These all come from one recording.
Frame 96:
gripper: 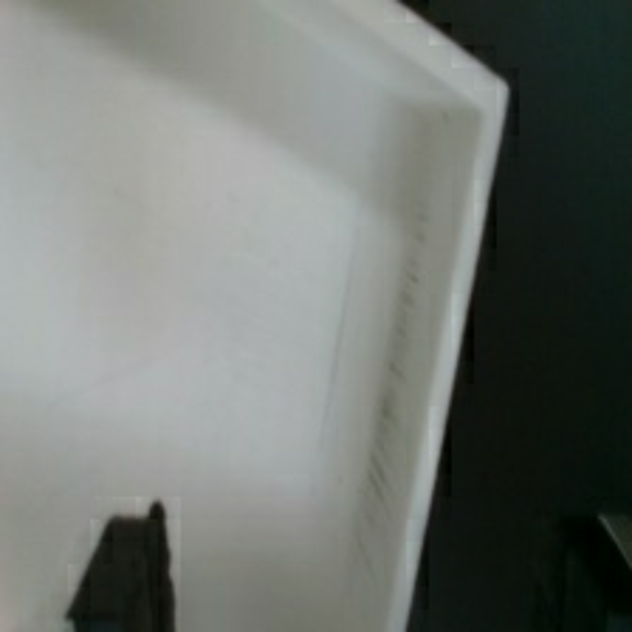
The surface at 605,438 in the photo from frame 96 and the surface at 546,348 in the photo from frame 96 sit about 0.032 m from each other.
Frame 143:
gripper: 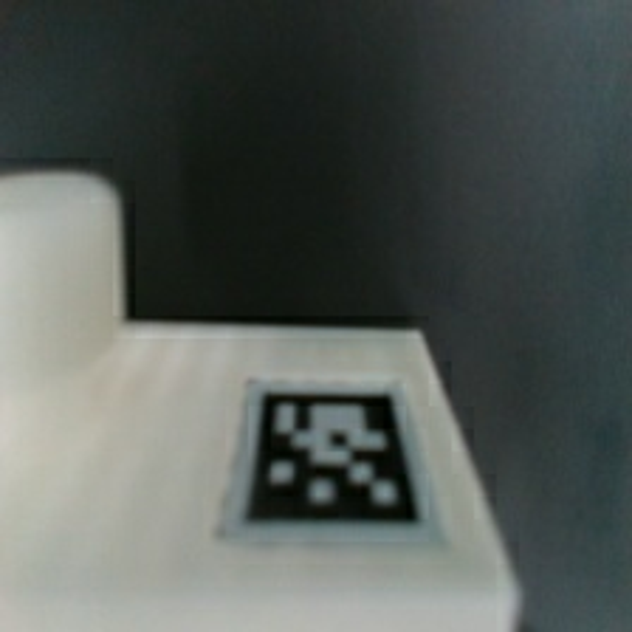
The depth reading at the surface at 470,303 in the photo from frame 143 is 0.082 m.
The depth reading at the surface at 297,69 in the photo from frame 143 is 0.075 m.
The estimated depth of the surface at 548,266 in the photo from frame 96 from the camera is 0.144 m.
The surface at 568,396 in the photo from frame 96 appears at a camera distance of 0.151 m.
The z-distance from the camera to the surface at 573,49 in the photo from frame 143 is 0.075 m.
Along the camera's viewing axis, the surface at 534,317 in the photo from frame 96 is 0.145 m out.
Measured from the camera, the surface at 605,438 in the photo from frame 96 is 0.156 m away.
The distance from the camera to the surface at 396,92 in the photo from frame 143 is 0.076 m.
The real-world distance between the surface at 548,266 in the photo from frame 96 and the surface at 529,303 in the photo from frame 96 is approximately 0.009 m.
